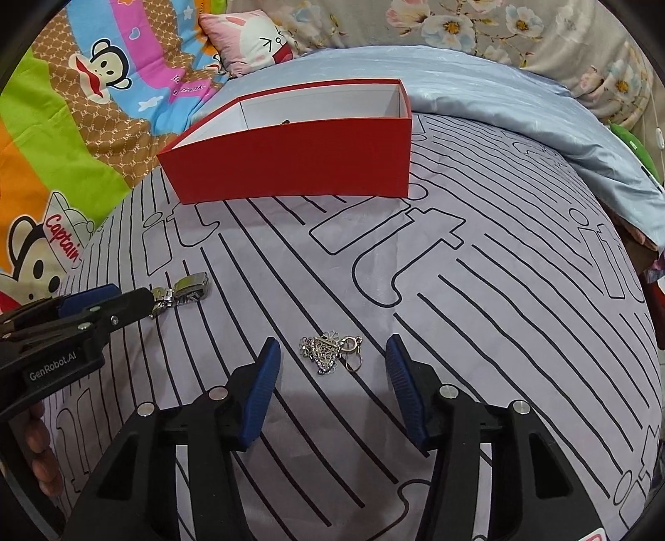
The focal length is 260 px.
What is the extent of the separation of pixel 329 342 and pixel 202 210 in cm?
18.2

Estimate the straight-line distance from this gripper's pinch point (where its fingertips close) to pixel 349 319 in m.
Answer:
0.019

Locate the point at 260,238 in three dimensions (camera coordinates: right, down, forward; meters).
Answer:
(-0.053, -0.030, 0.183)

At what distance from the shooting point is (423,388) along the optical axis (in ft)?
0.258

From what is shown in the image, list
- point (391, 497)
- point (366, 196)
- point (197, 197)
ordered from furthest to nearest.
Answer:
point (197, 197), point (366, 196), point (391, 497)

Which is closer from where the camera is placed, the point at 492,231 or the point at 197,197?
the point at 492,231

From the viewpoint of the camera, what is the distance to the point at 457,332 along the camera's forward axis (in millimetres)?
123

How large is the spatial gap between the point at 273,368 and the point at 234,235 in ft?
0.397

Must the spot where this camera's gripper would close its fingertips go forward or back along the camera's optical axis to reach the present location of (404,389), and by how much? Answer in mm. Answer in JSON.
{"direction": "back", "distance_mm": 42}

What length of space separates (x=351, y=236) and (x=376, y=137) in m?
0.071

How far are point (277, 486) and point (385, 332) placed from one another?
0.096 m

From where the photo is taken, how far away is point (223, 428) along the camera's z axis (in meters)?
0.063

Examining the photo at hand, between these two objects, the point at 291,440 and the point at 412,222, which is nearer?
the point at 291,440

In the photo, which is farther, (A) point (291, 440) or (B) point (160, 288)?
(B) point (160, 288)

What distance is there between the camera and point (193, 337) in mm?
142

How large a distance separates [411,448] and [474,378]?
46 millimetres

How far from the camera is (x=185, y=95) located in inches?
16.62

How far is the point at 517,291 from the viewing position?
12.9 centimetres

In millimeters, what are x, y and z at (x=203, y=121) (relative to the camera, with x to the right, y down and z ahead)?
(-155, -188, 235)

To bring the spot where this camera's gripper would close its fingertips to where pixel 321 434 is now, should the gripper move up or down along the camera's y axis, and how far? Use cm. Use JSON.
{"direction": "down", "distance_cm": 3.5}

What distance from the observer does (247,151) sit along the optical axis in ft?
0.571

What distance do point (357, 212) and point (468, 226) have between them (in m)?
0.083

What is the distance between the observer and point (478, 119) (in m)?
0.283

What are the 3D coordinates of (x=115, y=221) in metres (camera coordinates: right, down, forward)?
(-0.298, -0.080, 0.251)

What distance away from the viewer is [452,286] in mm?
139

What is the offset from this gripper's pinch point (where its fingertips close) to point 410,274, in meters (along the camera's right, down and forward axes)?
(0.044, -0.040, 0.019)

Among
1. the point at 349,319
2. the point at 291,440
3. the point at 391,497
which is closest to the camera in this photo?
the point at 391,497
